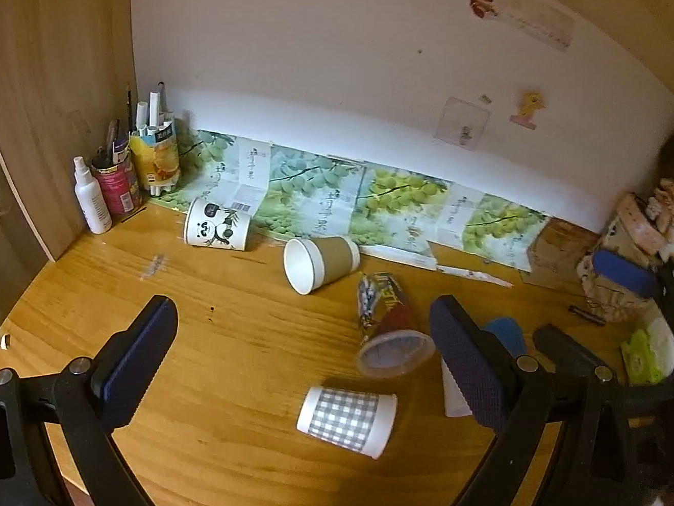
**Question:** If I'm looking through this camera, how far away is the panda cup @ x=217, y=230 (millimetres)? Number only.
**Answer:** 413

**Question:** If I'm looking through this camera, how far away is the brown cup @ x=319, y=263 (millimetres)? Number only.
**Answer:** 376

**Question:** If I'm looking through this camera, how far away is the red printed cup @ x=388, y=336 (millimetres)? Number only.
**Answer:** 279

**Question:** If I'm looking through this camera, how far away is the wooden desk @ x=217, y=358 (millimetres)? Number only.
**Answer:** 323

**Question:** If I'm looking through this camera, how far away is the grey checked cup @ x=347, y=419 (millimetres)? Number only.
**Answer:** 234

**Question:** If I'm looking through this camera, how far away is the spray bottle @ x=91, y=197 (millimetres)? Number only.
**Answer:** 398

